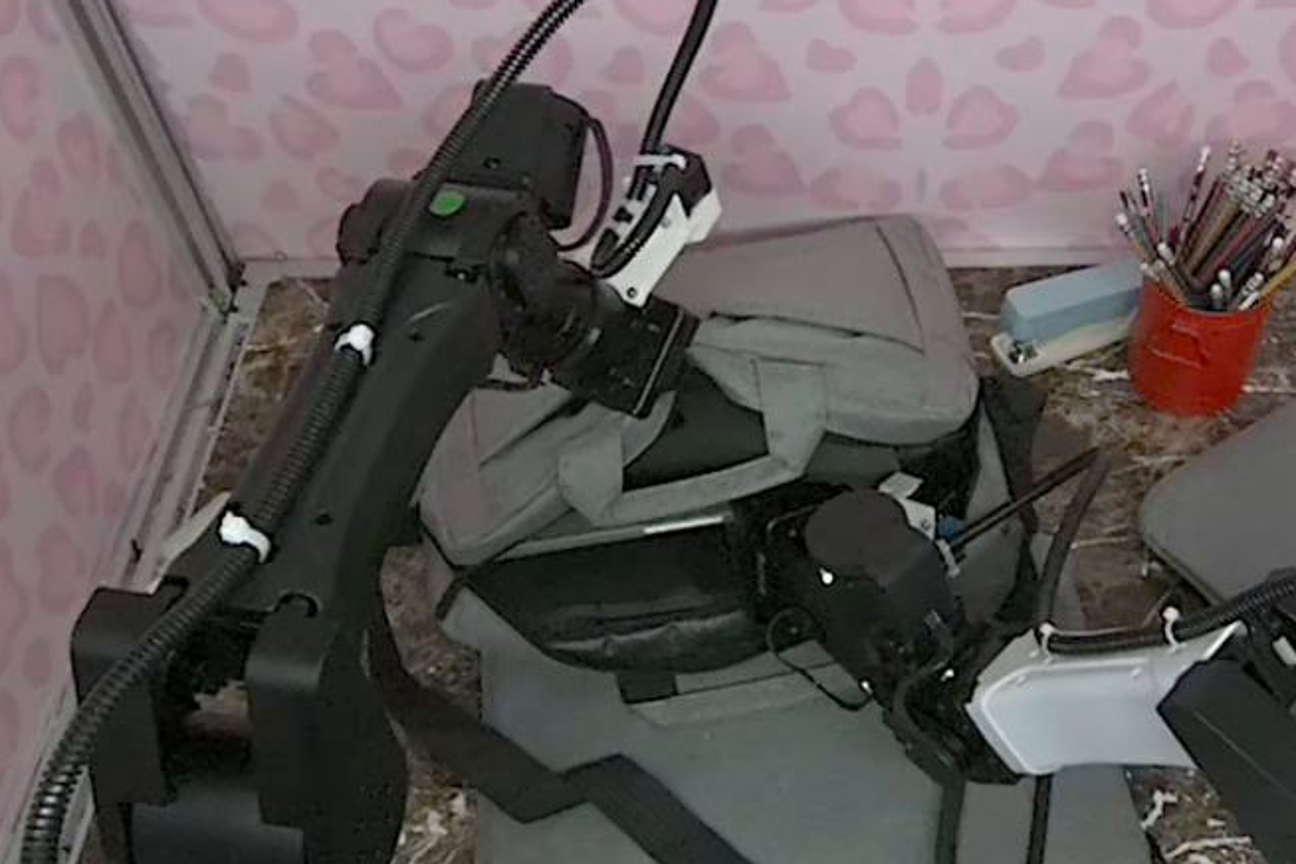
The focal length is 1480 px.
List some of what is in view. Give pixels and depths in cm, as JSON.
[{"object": "red pencil cup", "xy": [1186, 357], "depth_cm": 107.4}, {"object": "bundle of coloured pencils", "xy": [1239, 234], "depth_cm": 104.5}]
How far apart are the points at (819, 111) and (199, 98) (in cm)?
47.8
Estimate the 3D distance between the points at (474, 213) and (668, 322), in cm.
17.0
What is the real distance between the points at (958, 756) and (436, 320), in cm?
36.1
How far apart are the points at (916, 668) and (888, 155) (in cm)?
52.2
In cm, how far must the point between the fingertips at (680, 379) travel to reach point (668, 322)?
11.0
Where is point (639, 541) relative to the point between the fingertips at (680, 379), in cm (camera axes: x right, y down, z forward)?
-3.6, 10.7, 7.3
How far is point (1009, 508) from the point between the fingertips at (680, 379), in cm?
22.3
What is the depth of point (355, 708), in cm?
52.0
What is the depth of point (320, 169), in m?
1.21
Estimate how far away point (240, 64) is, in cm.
112.6
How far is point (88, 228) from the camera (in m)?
1.10
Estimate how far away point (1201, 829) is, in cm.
92.3
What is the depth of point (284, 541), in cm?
53.2
